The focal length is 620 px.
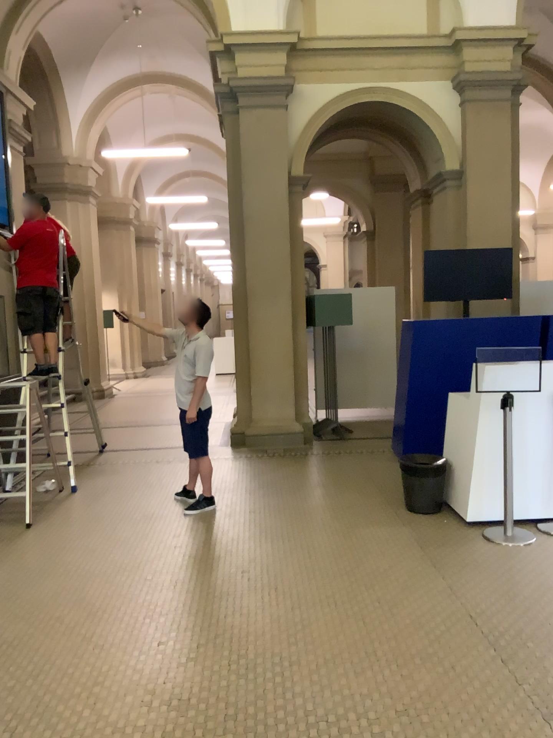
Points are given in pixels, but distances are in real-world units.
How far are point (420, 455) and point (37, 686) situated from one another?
313 cm

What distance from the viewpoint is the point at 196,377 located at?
4.88m

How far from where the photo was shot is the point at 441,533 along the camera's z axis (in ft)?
14.1

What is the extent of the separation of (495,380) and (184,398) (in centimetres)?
237

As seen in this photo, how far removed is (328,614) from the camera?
10.5 feet

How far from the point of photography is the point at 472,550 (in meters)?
3.99

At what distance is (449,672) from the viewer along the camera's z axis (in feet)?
8.74

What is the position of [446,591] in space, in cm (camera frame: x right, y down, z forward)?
(93, 124, 341)

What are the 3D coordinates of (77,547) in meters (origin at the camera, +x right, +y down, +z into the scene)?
(-1.37, 1.24, 4.23)

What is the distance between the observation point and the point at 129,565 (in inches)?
154

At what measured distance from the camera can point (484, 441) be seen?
4.26 meters

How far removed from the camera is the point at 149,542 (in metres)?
4.31

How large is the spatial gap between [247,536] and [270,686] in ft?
5.81

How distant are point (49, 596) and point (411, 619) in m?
2.02

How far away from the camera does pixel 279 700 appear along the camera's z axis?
251 centimetres

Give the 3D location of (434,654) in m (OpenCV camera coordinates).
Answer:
(0.71, 1.30, 2.80)

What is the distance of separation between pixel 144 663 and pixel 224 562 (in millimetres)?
1144
